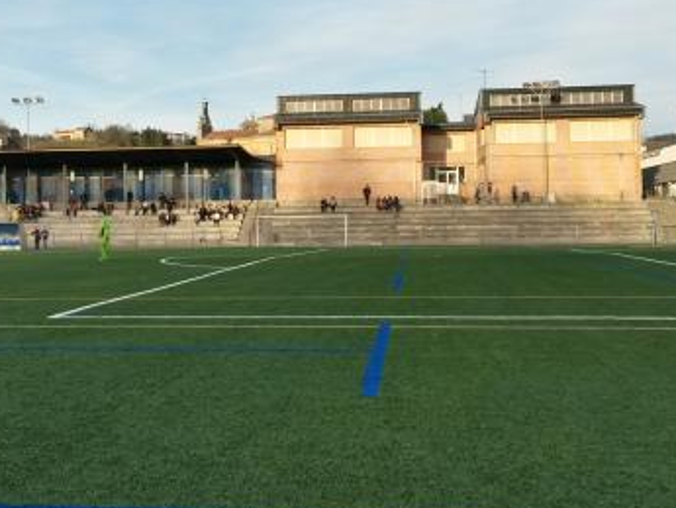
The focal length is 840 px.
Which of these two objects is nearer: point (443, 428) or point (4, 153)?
point (443, 428)

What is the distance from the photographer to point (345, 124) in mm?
61605

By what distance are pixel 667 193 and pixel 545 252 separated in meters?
49.3

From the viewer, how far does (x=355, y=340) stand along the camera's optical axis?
905cm

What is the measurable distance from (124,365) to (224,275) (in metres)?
12.0

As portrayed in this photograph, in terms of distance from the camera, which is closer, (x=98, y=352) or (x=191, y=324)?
(x=98, y=352)

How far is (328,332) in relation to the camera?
9635 millimetres

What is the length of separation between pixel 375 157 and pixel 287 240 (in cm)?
1672

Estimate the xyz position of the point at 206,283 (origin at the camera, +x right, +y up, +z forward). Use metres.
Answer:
(-2.66, -0.59, 17.02)

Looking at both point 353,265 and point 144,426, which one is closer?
point 144,426

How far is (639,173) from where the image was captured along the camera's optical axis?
61.6m

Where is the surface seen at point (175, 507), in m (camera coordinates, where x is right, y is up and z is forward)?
(-0.76, -1.17, 3.94)

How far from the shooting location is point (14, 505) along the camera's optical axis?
3.95 m

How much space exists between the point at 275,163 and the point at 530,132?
1862cm

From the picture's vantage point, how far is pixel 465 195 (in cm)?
6315

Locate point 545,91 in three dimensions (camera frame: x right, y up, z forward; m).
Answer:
(15.22, 11.98, 62.67)

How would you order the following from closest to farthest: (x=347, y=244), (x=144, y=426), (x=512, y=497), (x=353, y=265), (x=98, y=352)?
(x=512, y=497)
(x=144, y=426)
(x=98, y=352)
(x=353, y=265)
(x=347, y=244)

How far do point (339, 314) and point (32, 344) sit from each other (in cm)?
413

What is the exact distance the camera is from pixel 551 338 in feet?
30.2

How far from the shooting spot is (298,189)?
61.7m

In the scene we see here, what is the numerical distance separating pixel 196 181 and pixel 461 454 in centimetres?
5611

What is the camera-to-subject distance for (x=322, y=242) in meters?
46.8

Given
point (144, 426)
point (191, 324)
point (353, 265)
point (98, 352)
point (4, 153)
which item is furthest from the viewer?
point (4, 153)
